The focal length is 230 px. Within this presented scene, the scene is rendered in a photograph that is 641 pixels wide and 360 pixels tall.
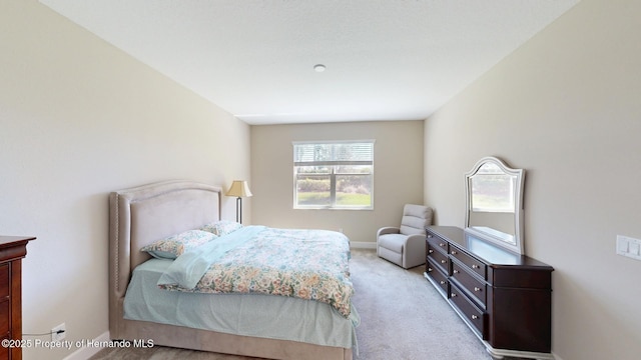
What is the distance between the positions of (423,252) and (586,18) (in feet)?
10.3

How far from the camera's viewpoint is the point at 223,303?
1865 mm

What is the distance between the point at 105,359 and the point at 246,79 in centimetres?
288

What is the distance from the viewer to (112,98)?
80.4 inches

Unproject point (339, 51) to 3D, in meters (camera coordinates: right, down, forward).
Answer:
(0.17, -1.20, 2.16)

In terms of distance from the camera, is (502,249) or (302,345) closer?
(302,345)

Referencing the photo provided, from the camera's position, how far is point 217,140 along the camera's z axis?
3.77m

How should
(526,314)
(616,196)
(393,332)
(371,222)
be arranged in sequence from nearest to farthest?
(616,196) < (526,314) < (393,332) < (371,222)

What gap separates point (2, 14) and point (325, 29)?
78.7 inches

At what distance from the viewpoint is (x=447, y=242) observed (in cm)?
269

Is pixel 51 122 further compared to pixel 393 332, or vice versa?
pixel 393 332

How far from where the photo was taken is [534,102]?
1.95m

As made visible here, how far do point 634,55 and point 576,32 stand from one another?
0.44m

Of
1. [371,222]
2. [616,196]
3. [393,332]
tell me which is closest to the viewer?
[616,196]

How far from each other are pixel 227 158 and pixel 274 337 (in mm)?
3074

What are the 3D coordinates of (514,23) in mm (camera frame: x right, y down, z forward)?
(1481, -1198, 1776)

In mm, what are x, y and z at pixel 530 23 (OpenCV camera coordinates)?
(1607, -1200, 1780)

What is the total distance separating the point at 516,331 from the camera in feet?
5.94

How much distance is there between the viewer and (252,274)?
6.24 ft

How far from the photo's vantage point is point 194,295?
190 cm

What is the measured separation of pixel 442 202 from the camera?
379cm

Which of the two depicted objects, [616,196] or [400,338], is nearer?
[616,196]

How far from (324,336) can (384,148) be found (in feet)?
12.3
